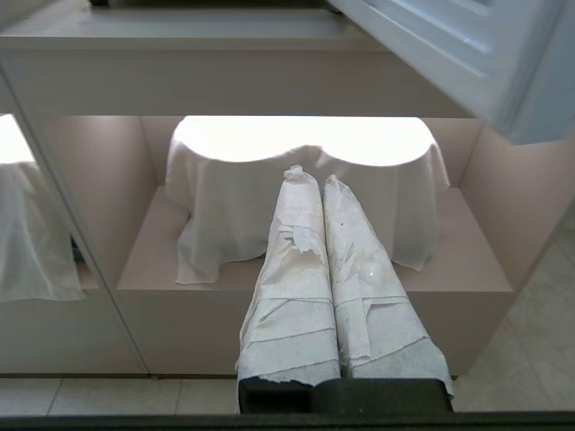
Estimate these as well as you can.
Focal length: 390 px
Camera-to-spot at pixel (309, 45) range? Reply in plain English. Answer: Depth: 46.1 cm.
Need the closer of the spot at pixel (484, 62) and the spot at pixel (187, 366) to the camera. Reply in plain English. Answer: Looks like the spot at pixel (484, 62).
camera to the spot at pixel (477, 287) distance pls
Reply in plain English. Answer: Roughly 81.2 cm from the viewpoint.
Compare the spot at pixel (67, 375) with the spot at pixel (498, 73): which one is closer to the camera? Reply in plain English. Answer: I'd say the spot at pixel (498, 73).
